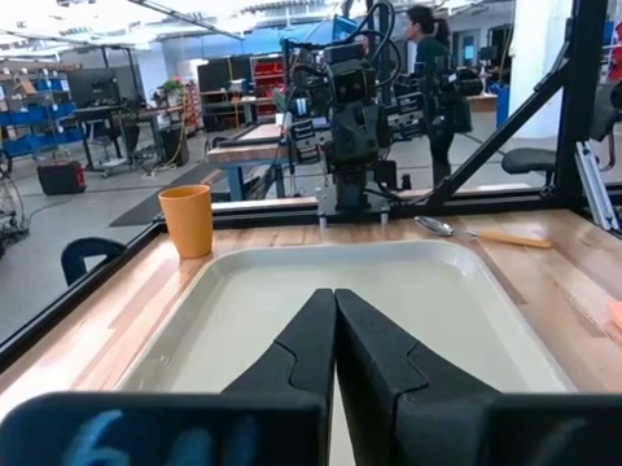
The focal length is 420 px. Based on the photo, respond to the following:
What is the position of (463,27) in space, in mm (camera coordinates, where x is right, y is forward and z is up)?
(1716, 4784, 2322)

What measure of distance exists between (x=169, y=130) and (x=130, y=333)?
531.1 cm

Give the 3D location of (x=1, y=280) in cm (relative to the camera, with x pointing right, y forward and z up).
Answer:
(-207.3, 272.0, -31.7)

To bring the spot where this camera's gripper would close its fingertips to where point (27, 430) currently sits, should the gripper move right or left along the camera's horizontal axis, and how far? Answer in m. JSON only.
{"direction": "left", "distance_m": 0.031}

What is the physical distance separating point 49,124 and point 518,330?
5.826 meters

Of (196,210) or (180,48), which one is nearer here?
(196,210)

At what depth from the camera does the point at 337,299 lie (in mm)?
99

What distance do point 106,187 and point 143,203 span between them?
1225 mm

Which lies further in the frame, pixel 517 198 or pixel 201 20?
pixel 201 20

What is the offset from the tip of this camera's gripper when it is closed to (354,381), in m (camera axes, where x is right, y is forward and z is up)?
(0.002, -0.028, -0.009)

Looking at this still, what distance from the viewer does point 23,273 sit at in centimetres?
280.8

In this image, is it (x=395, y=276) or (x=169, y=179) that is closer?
(x=395, y=276)

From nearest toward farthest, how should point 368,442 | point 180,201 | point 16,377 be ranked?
point 368,442 < point 16,377 < point 180,201

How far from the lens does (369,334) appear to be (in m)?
0.078

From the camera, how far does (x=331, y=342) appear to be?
0.074 meters

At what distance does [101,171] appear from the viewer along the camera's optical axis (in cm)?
535.4

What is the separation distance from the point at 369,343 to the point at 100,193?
17.210 feet

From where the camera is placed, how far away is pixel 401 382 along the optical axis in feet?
0.201

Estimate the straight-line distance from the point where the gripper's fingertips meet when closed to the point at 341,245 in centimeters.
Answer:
49.6

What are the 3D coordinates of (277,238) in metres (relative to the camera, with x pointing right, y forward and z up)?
(-0.056, 0.707, -0.010)

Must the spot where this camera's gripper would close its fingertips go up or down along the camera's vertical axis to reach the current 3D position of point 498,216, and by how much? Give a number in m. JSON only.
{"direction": "up", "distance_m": 0.047}

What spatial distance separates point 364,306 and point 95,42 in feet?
19.494

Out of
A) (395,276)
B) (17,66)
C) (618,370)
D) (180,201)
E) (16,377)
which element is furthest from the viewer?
(17,66)

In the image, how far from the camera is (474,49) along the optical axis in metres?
4.854

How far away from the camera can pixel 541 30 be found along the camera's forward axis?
4337 millimetres

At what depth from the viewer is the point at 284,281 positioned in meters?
0.554

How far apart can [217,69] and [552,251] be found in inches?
203.62
